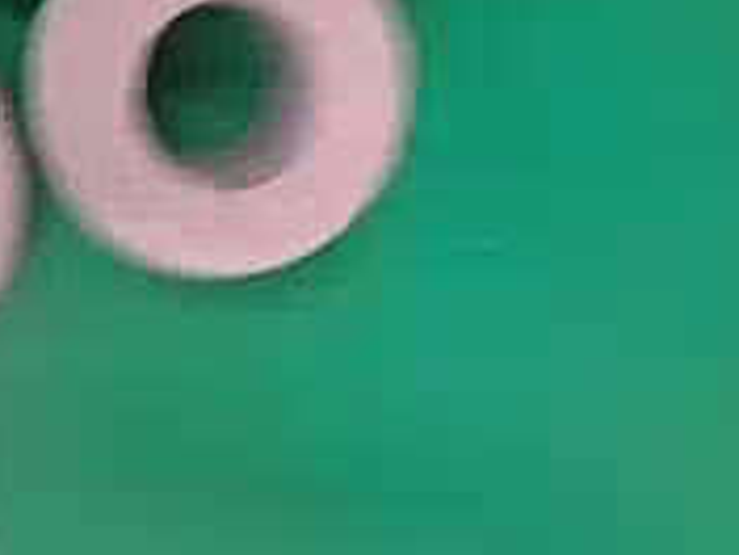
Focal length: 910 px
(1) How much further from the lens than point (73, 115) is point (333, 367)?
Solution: 0.086 meters.
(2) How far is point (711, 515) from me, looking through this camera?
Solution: 0.440 meters.
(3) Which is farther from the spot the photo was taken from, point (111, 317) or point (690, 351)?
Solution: Point (690, 351).
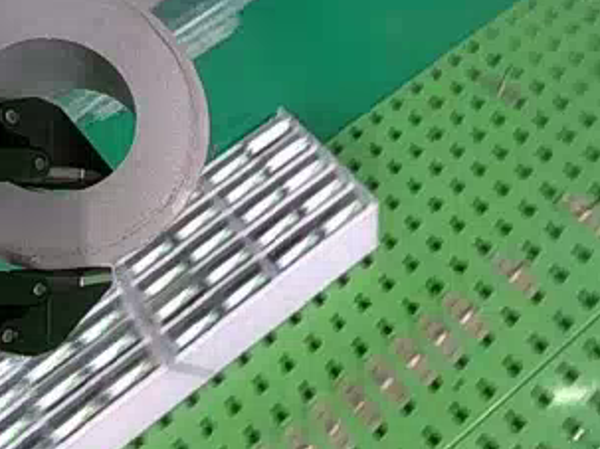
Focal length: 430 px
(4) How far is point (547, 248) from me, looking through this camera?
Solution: 0.659 meters.
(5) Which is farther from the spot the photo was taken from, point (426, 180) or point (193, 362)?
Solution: Point (426, 180).
